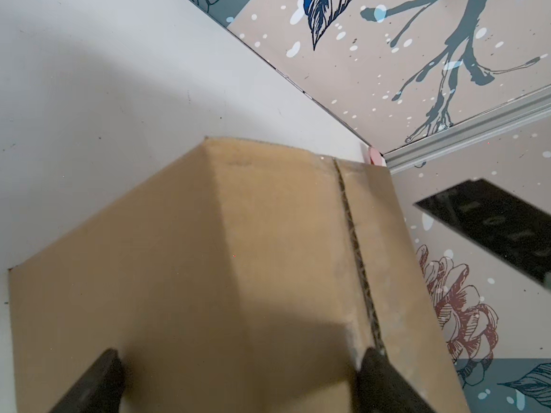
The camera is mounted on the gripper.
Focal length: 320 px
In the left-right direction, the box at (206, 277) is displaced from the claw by 0.006 m to the left.
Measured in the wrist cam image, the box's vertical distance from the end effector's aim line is 0.036 m up.
